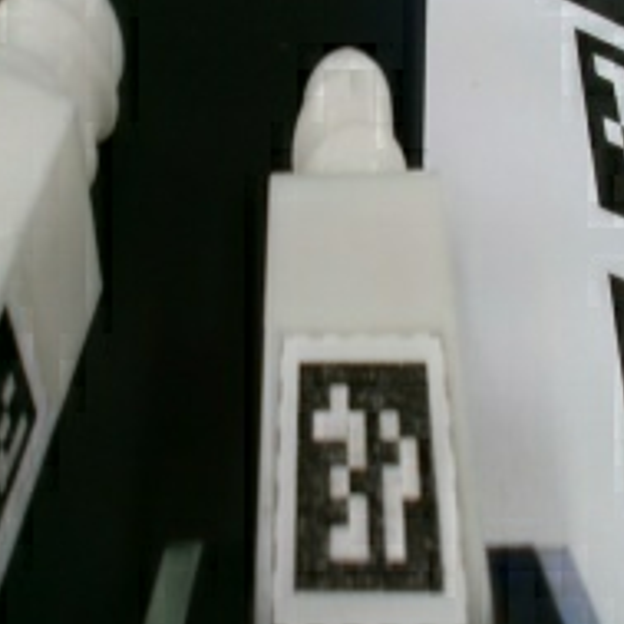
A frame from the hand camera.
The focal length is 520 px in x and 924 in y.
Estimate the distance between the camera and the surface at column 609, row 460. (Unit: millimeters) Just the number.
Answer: 120
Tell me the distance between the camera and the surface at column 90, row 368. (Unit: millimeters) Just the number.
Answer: 105
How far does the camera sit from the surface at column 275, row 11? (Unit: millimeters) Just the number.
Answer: 153
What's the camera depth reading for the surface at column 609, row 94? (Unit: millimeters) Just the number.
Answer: 169
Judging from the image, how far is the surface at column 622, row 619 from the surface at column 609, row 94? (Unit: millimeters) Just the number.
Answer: 104
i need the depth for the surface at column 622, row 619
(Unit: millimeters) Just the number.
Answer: 107
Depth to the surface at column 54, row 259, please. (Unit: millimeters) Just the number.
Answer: 87
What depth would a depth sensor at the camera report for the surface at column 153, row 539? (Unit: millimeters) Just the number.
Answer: 96
